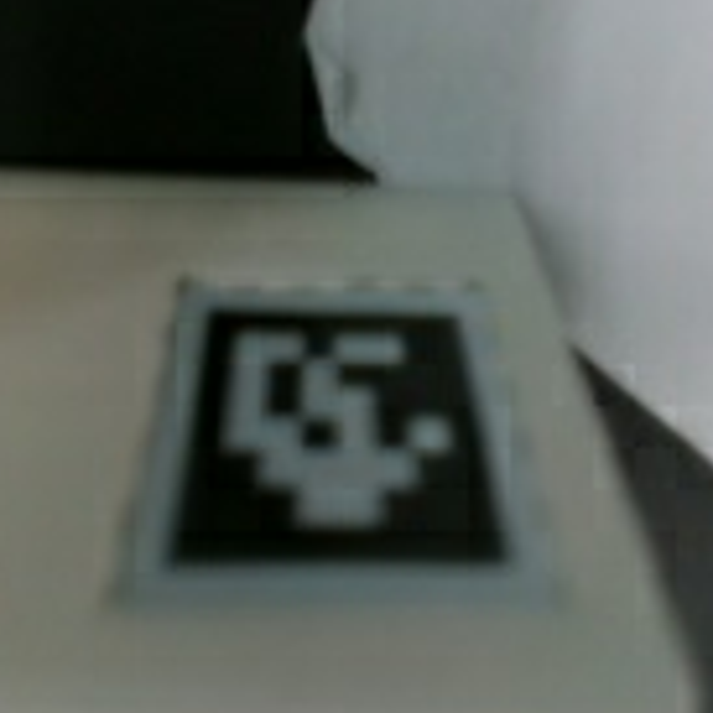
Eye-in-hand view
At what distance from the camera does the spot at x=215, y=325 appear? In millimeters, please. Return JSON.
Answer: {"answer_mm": 65}
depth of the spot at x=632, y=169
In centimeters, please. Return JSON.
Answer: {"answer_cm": 8.4}
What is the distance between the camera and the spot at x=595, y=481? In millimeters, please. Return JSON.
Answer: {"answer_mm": 55}
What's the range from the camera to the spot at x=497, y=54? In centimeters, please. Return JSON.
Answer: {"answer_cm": 8.0}
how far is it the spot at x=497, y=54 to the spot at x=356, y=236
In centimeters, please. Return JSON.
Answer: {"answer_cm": 1.8}
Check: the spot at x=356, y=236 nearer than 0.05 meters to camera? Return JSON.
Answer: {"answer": false}
